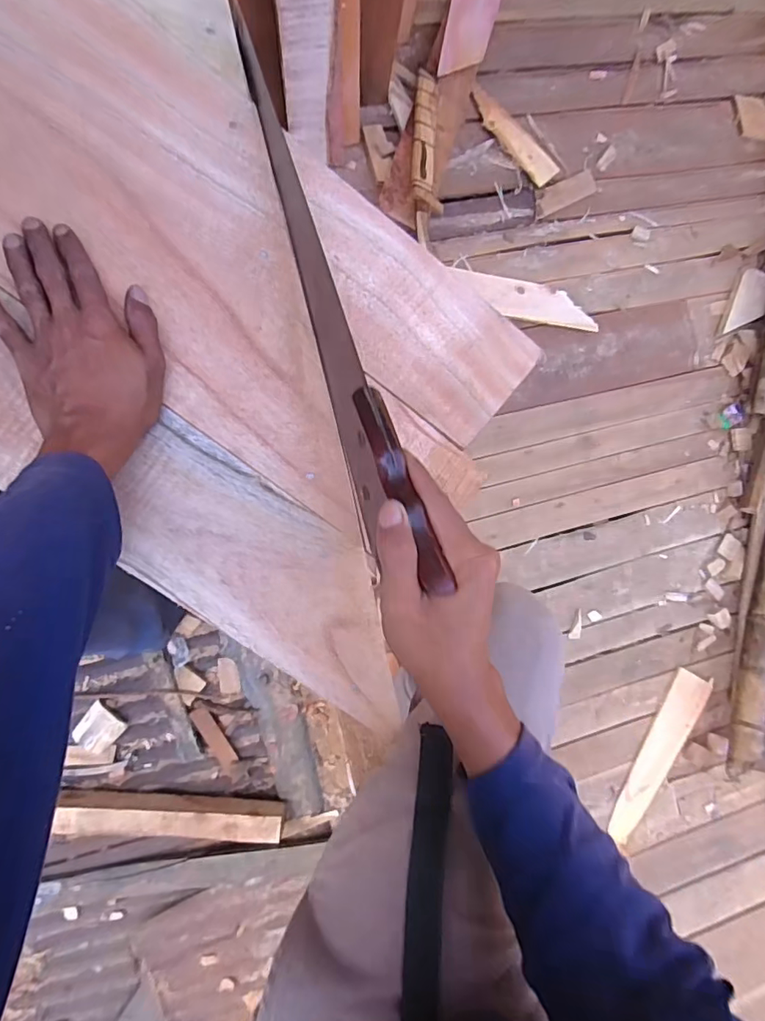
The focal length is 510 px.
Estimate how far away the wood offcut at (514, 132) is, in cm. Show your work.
Edge pixels: (471, 91), (551, 181)
True size ≈ 30.5 cm
Size in the image = √((551 − 471)² + (181 − 91)²) = 120 px
Distance from the camera = focal length × true size / size in the image = 510 × 30.5 / 120 = 129.6 cm
